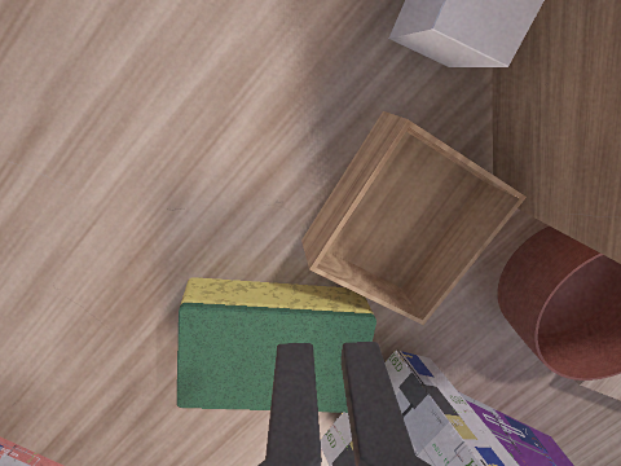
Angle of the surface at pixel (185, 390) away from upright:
90 degrees
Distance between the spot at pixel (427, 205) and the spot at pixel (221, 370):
15.7 centimeters
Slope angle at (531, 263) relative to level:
85 degrees
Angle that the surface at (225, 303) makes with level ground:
88 degrees
